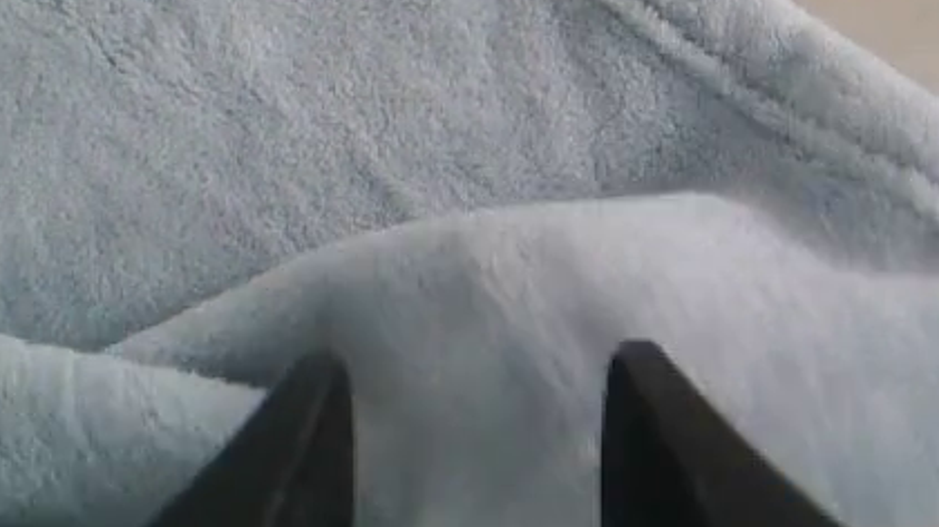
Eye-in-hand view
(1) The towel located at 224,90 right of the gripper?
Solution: No
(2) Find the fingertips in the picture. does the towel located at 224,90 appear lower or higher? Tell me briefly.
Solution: The towel located at 224,90 is higher in the picture.
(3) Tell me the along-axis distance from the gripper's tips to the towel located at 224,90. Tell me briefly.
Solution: Around 4.6 inches forward.
